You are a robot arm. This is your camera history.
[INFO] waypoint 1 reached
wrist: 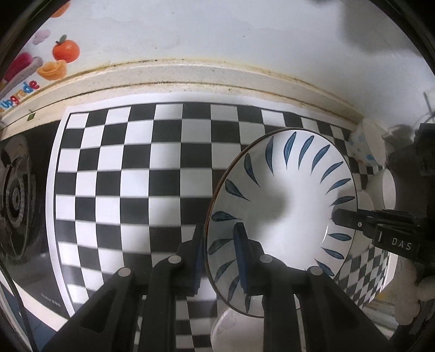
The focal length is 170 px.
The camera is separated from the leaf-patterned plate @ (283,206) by 0.16 m.
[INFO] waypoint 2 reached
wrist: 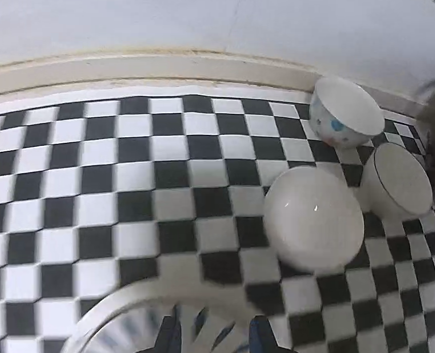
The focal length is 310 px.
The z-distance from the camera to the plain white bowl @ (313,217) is 0.33 m.
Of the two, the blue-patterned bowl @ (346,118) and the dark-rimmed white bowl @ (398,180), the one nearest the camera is the dark-rimmed white bowl.
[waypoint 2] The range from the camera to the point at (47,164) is 0.34 m.
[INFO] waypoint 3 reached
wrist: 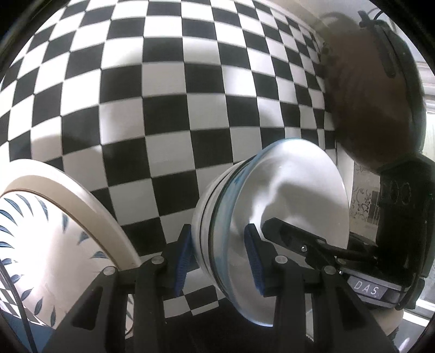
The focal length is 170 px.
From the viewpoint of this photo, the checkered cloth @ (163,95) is 0.14 m away.
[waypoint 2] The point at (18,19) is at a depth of 0.31 m.
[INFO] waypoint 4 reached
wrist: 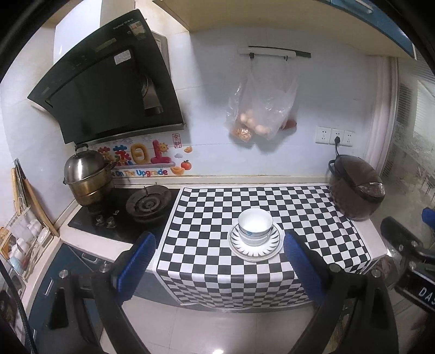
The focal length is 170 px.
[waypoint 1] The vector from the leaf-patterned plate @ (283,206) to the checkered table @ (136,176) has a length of 0.20 m.
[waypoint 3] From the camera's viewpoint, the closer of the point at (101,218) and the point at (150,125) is the point at (101,218).
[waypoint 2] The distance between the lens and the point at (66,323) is 0.25 m.
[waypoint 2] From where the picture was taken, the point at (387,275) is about 0.35 m away.
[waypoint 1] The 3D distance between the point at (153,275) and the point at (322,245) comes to 0.18 m.
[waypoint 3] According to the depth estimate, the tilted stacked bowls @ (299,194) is 0.14 m from the camera.
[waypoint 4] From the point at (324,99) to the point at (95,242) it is 1.33 m.
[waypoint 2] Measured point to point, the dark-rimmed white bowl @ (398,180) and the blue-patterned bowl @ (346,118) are 0.12 m apart.
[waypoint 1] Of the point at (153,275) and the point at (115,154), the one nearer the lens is the point at (153,275).
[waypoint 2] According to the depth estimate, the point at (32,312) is 0.25 m from the camera.
